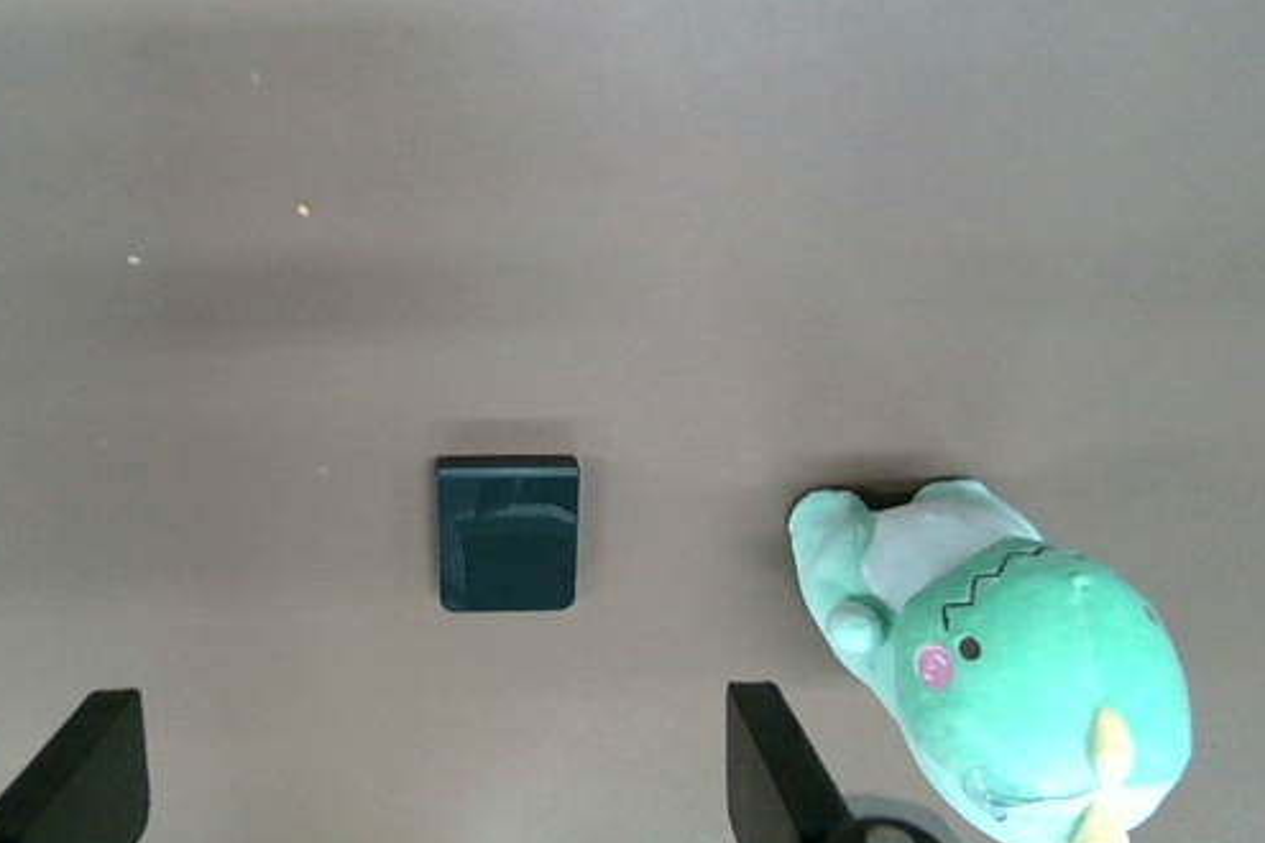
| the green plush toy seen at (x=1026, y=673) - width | 3.9 inches |
